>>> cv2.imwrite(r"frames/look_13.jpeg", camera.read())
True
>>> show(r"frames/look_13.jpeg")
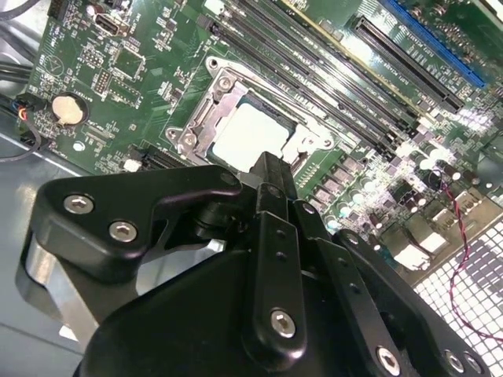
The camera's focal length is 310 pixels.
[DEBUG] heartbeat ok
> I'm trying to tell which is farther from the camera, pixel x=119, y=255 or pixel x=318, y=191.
pixel x=318, y=191
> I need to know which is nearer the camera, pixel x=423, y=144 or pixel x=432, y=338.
pixel x=432, y=338
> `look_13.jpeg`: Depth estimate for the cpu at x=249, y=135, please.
21.3 centimeters
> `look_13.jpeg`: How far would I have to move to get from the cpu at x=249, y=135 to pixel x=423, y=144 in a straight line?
12.7 centimeters
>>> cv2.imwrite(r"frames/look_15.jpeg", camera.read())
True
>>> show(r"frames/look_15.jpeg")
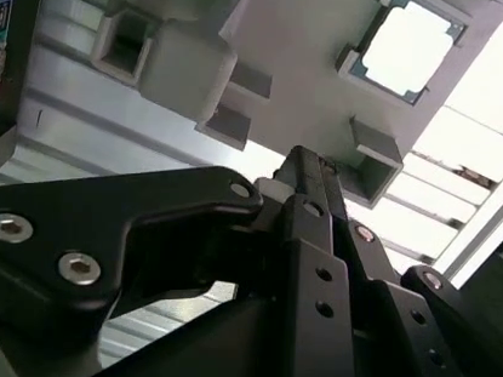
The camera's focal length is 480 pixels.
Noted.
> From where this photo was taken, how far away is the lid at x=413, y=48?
28.0 centimeters
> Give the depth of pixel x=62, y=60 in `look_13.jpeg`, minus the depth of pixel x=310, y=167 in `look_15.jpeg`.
4.6 centimeters
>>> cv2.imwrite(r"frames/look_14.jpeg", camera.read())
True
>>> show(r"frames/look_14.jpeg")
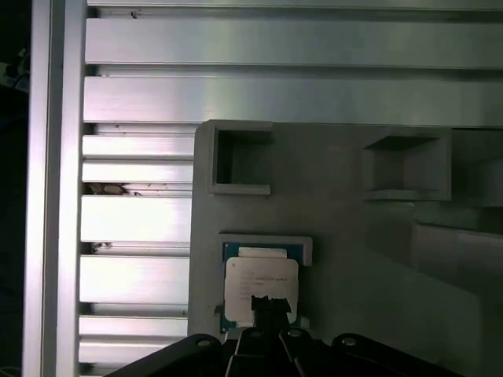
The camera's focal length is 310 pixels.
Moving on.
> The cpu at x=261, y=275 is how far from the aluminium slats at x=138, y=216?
9.0 centimeters
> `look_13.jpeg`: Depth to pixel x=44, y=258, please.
6.9 centimeters
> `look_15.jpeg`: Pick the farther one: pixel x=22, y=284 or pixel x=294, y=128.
pixel x=294, y=128
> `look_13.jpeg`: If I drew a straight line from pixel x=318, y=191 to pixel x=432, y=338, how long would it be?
15.9 centimeters
